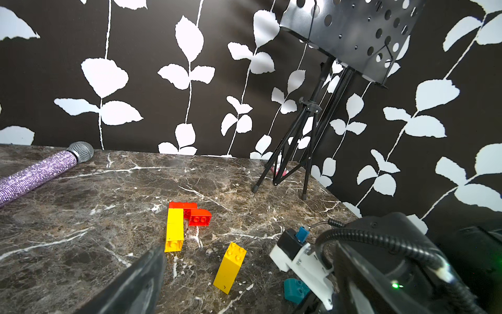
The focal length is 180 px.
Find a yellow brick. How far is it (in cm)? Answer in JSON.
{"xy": [230, 264], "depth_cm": 29.0}
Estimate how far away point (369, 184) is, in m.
0.740
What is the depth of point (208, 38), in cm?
54.0
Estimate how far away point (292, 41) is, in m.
0.658
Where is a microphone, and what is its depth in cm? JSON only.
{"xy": [84, 152], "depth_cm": 44.0}
